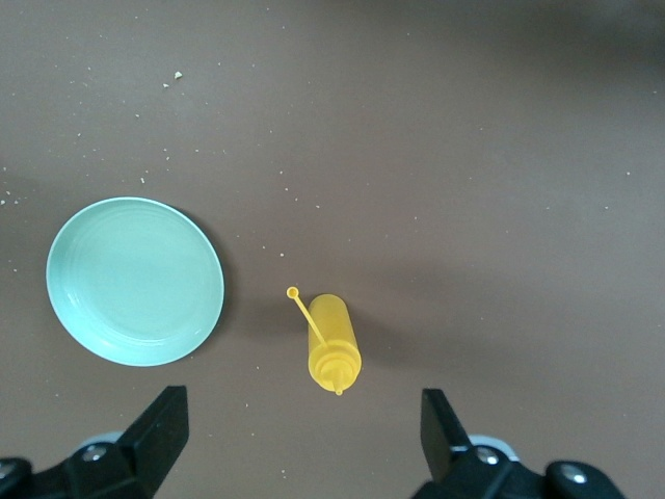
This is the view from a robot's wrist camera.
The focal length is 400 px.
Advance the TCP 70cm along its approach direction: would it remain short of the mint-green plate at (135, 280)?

no

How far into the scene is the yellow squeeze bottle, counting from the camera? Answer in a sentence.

I'd say 34.5cm.

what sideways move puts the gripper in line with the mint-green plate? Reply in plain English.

22.1cm to the left to line up with the mint-green plate.

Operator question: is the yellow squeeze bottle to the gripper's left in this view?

no

